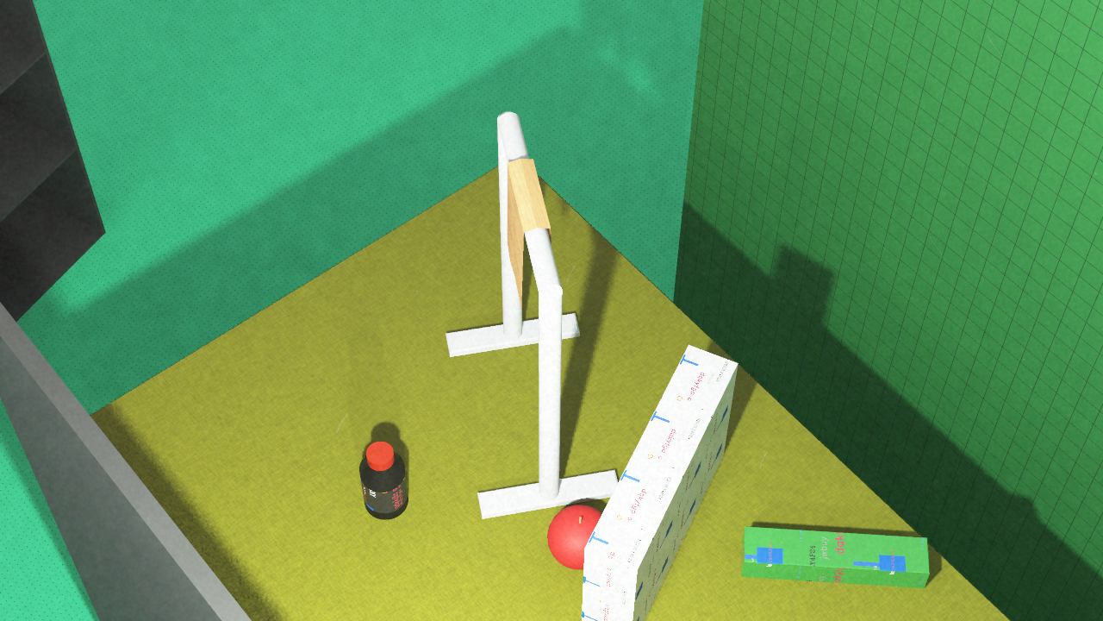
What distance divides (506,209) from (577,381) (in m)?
0.277

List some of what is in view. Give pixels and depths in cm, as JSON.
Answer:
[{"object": "bottle", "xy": [383, 481], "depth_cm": 195.7}]

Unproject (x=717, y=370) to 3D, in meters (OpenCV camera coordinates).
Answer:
(0.178, 0.064, 1.911)

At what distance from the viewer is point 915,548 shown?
1.958 metres

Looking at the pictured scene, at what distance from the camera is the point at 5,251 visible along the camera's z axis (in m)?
3.125

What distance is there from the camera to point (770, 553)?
195.4 centimetres

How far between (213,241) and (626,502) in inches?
60.15

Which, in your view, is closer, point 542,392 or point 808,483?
point 542,392

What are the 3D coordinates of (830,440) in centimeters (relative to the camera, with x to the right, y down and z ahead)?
(43.7, 20.3, 279.2)

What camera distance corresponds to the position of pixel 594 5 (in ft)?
11.481

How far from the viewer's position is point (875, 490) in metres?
2.761

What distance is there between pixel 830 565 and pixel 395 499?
0.486 meters

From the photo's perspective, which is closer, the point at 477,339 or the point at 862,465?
the point at 477,339

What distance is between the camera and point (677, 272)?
290.8 centimetres

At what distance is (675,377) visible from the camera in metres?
1.905

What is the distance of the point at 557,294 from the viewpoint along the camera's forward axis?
1.718m

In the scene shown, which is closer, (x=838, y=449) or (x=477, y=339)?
(x=477, y=339)

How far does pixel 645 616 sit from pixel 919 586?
0.306 m
